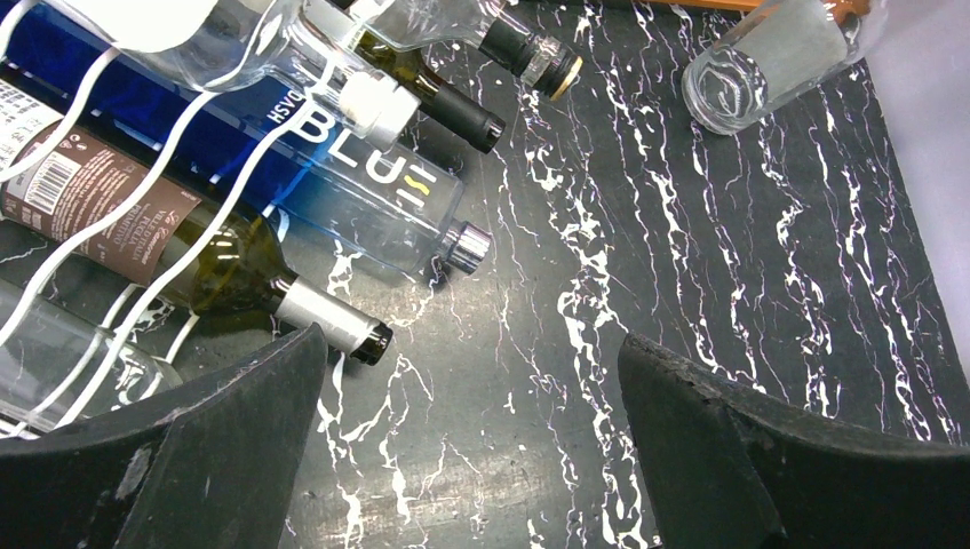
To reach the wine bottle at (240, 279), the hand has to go left.
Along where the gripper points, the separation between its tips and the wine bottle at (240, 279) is 10 cm.
